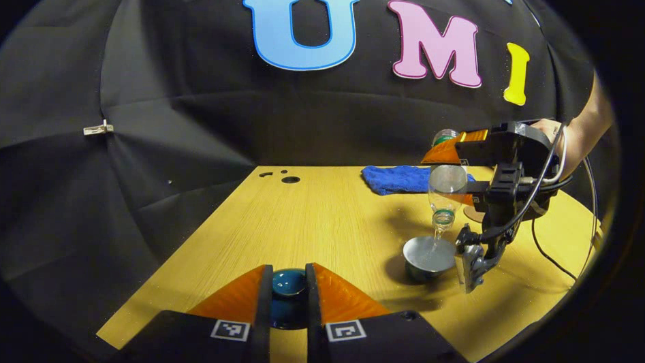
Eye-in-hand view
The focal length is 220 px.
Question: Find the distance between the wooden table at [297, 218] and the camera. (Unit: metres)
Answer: 0.429 m.

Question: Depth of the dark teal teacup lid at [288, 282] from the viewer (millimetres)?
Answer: 120 mm.

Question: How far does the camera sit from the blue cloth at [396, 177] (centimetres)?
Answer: 59.7 cm.

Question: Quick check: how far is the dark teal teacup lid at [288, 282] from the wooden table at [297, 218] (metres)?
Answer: 0.310 m.

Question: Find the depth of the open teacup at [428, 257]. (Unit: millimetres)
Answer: 255 mm.

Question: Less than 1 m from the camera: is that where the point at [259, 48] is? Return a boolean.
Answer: True

